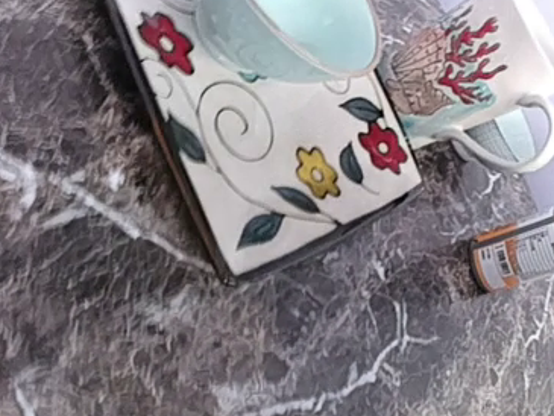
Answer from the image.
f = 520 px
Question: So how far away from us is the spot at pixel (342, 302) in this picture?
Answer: It's about 29.5 centimetres away.

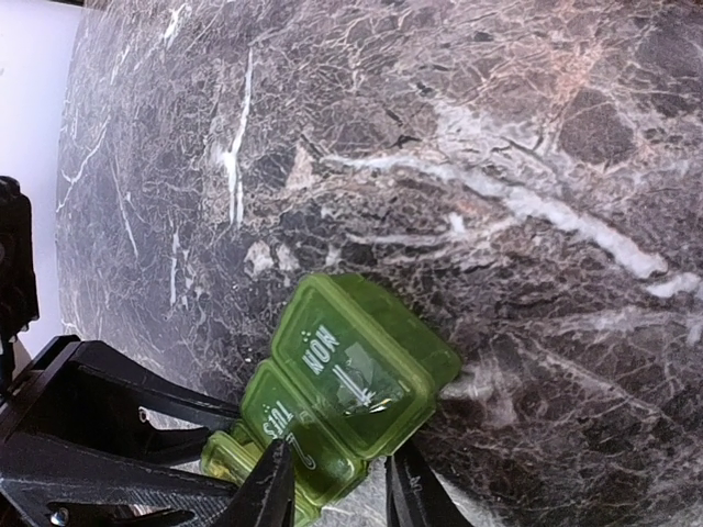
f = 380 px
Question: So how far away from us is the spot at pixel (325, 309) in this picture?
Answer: It's about 8.4 centimetres away.

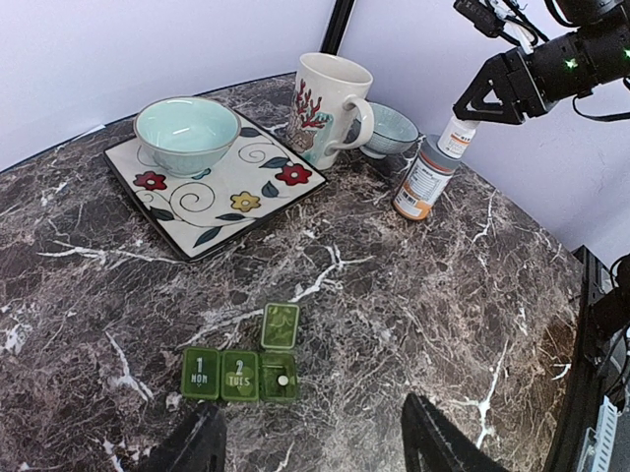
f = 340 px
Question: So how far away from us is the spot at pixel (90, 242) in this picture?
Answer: It's about 29.4 centimetres away.

